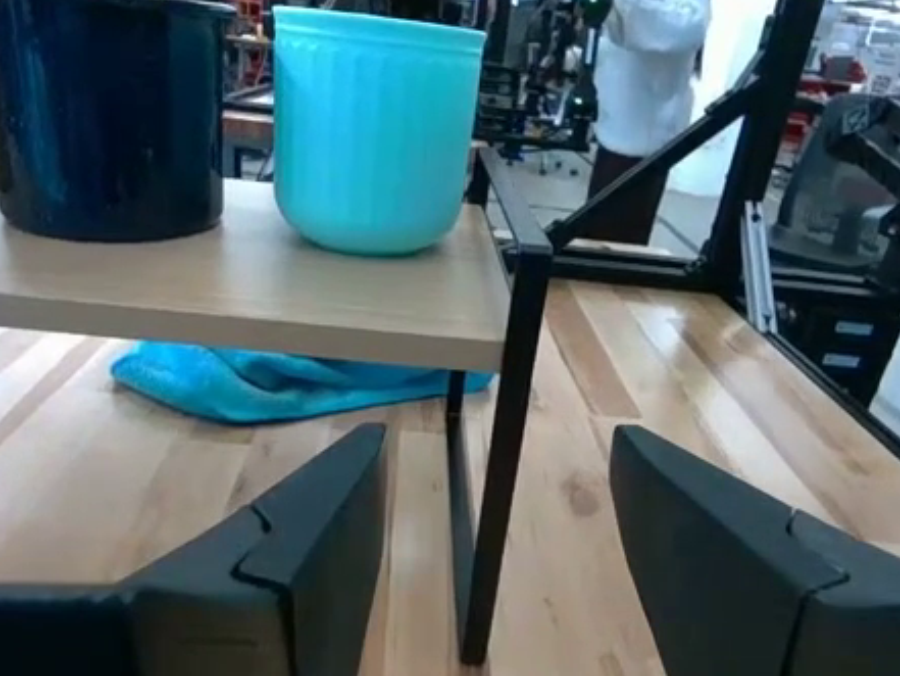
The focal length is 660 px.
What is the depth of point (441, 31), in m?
0.245
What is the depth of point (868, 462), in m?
0.468
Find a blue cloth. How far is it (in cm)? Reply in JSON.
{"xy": [239, 387], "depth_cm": 44.1}
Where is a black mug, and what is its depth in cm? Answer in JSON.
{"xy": [101, 72], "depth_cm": 23.5}
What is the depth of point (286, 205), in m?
0.280
